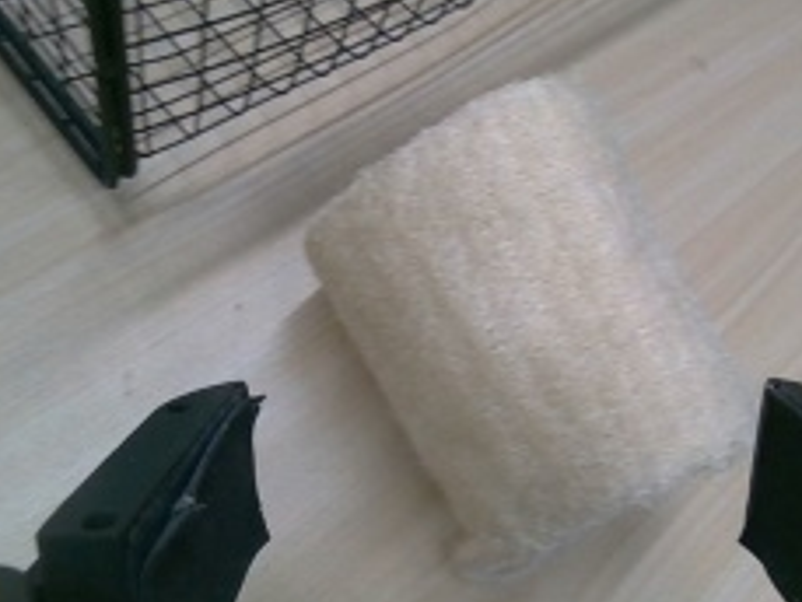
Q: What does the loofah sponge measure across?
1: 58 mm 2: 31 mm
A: 1: 58 mm
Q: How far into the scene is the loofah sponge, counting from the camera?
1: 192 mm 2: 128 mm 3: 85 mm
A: 2: 128 mm
